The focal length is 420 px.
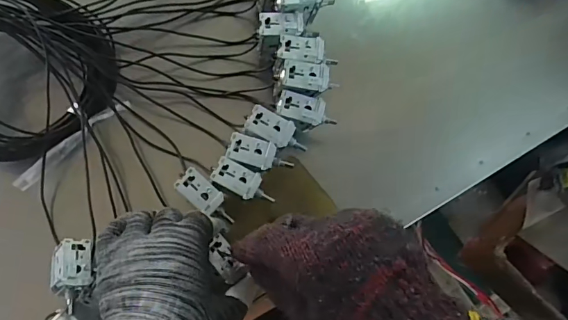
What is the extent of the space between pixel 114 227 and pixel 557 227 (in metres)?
0.546

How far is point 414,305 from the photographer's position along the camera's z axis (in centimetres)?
24.3

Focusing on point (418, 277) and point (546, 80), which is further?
point (546, 80)

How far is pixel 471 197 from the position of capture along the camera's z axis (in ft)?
3.491

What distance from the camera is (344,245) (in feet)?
0.824

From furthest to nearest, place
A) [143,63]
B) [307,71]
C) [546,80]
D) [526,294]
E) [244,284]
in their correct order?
[526,294] → [546,80] → [143,63] → [307,71] → [244,284]

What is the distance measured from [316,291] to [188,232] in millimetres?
107

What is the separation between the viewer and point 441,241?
1.122 metres

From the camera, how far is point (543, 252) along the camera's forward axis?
1.930 feet

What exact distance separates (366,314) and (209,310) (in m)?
0.112

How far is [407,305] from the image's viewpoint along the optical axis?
243mm

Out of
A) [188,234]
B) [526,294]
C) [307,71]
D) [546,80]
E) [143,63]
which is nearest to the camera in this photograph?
[188,234]

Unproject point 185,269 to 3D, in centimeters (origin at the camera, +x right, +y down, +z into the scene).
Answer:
(-6.7, 7.3, 27.5)

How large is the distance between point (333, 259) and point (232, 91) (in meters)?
0.236

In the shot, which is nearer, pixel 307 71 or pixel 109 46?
pixel 307 71

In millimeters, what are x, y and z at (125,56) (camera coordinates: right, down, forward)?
(-162, -105, 423)

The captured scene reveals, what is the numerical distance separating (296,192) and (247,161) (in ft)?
0.248

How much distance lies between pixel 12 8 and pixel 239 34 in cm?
21.8

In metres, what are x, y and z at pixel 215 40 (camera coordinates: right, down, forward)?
(-0.073, -0.124, 0.445)

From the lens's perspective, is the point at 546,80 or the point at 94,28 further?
the point at 546,80

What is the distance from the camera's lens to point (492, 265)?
0.560 metres

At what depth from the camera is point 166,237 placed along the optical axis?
29.3 cm

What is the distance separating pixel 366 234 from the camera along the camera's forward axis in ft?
0.868
